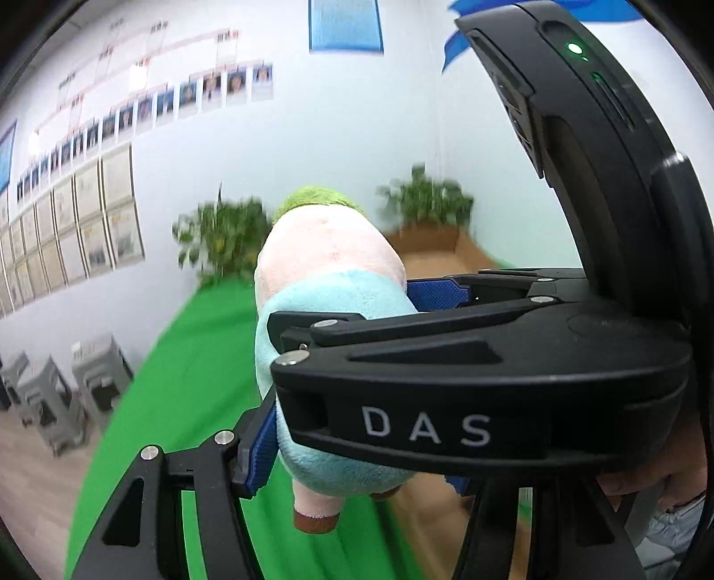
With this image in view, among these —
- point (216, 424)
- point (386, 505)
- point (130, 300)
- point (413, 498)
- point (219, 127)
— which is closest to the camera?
point (413, 498)

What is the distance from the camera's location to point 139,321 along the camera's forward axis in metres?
1.353

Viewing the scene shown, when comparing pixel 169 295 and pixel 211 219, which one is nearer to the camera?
pixel 211 219

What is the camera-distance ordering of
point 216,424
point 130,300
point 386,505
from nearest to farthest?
point 386,505 < point 216,424 < point 130,300

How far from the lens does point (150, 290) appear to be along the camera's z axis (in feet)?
4.327

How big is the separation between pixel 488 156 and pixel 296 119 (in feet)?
3.216

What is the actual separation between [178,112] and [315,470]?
174.1 cm

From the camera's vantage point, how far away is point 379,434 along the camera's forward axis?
5.4 centimetres

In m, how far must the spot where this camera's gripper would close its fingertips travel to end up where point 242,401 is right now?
0.386

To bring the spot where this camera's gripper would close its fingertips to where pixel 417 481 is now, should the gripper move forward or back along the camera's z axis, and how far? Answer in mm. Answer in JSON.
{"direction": "forward", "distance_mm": 89}

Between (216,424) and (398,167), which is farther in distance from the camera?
(398,167)

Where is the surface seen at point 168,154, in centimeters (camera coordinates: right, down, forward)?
(-103.2, -84.7, 106.6)

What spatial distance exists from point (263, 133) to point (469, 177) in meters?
1.065

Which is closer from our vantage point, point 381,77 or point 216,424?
point 216,424

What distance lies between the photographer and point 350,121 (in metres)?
1.246

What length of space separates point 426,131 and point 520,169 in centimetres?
79.7

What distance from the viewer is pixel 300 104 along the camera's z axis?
1.148m

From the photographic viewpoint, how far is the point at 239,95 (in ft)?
3.413

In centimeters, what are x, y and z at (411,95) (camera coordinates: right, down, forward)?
(32.4, -124.4, 122.6)

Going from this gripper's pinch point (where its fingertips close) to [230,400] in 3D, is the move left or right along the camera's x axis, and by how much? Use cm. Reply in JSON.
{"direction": "left", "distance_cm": 22.5}

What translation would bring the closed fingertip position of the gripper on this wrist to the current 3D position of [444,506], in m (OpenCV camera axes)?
(0.081, 0.147, 0.063)

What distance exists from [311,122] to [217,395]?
138.1cm

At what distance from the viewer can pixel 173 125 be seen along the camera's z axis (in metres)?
1.003

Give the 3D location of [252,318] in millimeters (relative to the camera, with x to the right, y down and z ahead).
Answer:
(-300, 31, 751)

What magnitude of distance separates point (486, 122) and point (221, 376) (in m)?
1.283

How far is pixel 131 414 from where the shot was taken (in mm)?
367

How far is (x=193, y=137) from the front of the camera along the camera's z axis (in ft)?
3.519
